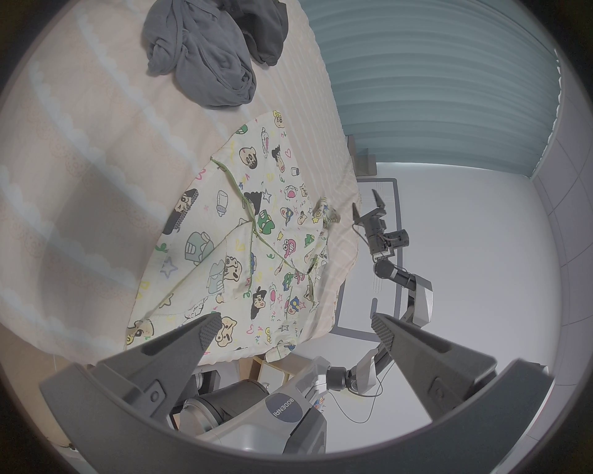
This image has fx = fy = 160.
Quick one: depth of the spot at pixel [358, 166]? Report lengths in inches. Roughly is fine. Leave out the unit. 62
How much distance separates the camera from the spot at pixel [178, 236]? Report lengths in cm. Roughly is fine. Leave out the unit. 16
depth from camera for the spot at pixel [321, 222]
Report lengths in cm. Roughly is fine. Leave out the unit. 58
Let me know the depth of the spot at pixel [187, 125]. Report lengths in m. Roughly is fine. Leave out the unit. 0.15
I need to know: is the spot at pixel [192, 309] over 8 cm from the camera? yes
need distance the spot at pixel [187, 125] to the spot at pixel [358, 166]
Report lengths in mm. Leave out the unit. 1751
